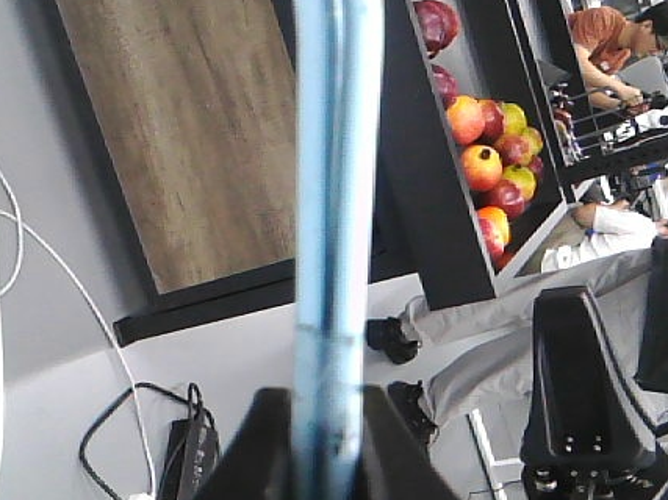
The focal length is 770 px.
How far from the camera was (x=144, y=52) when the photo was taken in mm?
1278

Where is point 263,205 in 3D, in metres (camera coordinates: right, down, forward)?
(-0.115, -0.073, 1.253)

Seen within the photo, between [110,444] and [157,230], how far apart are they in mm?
387

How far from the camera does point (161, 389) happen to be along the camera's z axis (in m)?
1.511

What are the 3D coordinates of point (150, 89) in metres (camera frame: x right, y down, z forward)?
(-0.307, -0.269, 1.290)

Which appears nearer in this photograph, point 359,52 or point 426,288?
point 359,52

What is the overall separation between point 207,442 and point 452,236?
2.391ft

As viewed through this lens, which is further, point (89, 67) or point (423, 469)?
point (89, 67)

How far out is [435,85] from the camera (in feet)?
3.476

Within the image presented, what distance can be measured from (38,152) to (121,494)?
24.48 inches

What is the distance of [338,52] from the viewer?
0.299 ft

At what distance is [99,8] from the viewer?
4.247 feet

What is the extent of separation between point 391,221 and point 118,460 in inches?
26.27

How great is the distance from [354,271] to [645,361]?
6.842 feet

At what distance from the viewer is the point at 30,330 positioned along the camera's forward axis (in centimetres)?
126.8

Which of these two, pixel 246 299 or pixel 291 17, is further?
pixel 246 299

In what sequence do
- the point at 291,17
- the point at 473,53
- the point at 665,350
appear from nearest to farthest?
the point at 291,17
the point at 473,53
the point at 665,350

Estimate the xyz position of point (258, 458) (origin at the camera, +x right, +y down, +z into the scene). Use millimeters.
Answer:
(-9, 25, 93)

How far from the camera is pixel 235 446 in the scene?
95 mm

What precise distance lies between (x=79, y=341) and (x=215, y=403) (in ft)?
1.260

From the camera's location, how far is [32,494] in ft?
3.949

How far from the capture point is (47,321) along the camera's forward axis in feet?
4.280

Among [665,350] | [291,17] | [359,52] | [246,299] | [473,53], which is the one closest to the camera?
[359,52]
